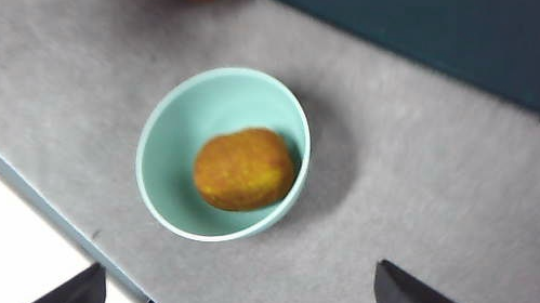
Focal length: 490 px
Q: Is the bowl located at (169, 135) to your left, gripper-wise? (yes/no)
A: Yes
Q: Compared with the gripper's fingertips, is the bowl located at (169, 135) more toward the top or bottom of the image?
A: Top
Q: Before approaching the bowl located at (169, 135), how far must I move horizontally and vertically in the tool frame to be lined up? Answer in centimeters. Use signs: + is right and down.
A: [-5.2, 3.8]
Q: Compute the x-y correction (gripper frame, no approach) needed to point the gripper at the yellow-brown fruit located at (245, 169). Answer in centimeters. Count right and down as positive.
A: [0.3, 4.8]
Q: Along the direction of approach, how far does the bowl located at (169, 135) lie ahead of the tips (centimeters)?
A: 23.1
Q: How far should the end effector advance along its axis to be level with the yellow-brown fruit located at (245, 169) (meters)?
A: 0.191
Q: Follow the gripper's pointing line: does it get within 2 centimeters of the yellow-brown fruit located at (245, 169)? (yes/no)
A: No
